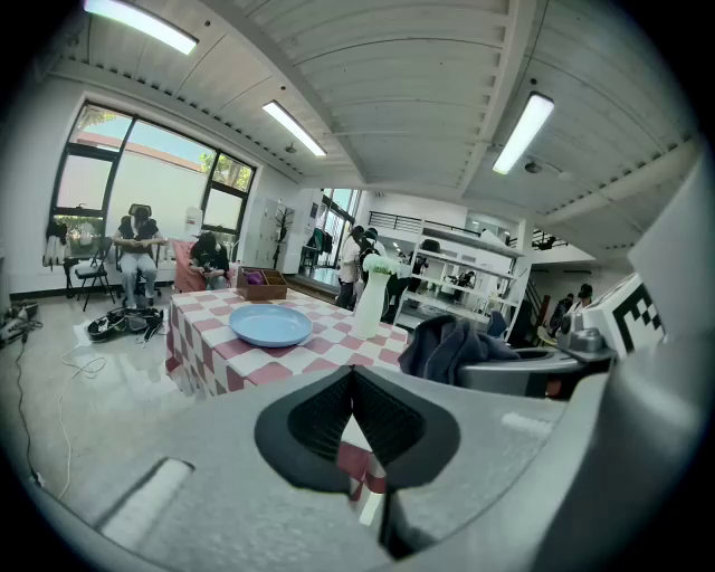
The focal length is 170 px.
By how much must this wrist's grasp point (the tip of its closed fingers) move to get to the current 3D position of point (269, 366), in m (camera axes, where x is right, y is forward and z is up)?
(-0.204, 0.236, -0.140)

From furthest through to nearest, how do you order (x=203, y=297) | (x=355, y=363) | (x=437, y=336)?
1. (x=203, y=297)
2. (x=355, y=363)
3. (x=437, y=336)

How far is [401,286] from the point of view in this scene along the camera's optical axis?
2542 millimetres

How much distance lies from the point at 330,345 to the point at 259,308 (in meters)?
0.289

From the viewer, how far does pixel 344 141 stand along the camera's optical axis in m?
2.185

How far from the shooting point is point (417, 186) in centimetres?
301.4

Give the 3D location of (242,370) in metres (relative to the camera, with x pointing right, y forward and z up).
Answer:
(-0.242, 0.306, -0.189)

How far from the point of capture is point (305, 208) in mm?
4533

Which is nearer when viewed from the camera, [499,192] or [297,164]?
[499,192]

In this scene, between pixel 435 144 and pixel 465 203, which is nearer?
pixel 435 144

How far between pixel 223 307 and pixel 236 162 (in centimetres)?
381.8

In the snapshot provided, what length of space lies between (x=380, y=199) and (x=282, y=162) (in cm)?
501.9

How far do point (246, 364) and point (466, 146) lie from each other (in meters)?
2.927

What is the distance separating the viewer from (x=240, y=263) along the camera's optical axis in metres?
3.160

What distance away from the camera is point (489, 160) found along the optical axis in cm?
160.9

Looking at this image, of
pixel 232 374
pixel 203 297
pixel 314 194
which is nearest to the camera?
pixel 232 374

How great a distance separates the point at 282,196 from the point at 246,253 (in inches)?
65.95

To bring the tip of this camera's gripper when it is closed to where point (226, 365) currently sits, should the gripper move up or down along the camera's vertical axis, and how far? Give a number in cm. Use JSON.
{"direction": "down", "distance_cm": 13.6}

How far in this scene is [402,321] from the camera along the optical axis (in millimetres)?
2914

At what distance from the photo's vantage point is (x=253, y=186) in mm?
3071

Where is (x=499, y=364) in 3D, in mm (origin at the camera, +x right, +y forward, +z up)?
(121, 107, -68)

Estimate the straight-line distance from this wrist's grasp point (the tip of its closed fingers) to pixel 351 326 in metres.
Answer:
0.589

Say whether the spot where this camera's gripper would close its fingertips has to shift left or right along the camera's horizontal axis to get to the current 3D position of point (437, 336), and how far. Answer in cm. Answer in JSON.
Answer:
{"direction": "right", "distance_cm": 7.3}

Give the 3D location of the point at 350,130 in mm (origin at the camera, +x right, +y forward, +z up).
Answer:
(-60, 1957, 2230)

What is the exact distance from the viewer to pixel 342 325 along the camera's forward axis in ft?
2.227

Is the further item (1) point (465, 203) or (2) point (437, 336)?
(1) point (465, 203)

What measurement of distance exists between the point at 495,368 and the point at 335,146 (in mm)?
3465
